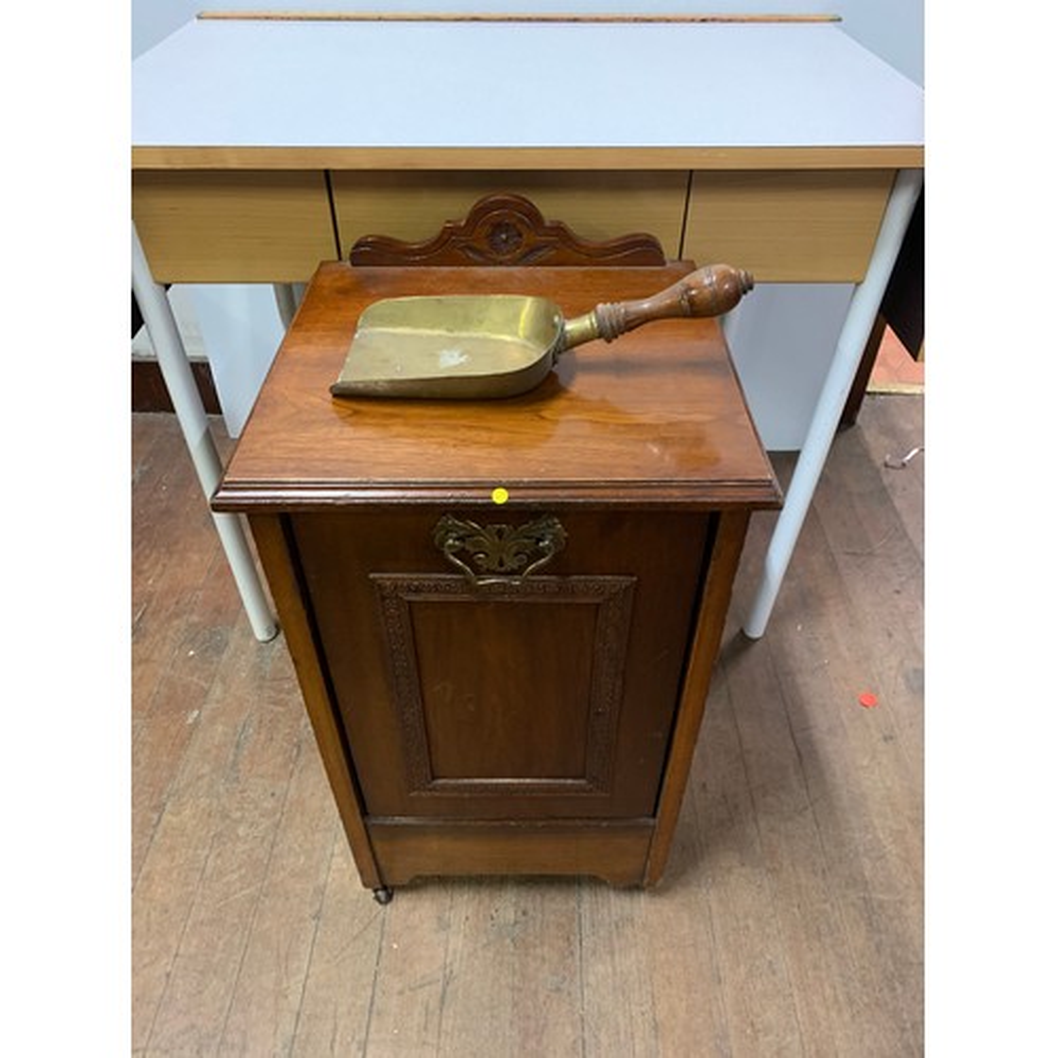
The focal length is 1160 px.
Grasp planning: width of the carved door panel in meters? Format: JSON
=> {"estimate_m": 0.293}
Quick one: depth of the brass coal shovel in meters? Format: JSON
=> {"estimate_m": 0.897}
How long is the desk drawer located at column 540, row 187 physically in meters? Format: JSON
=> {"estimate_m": 0.303}
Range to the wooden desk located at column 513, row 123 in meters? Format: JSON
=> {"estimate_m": 0.982}
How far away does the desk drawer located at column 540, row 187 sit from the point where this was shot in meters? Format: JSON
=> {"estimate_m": 1.005}
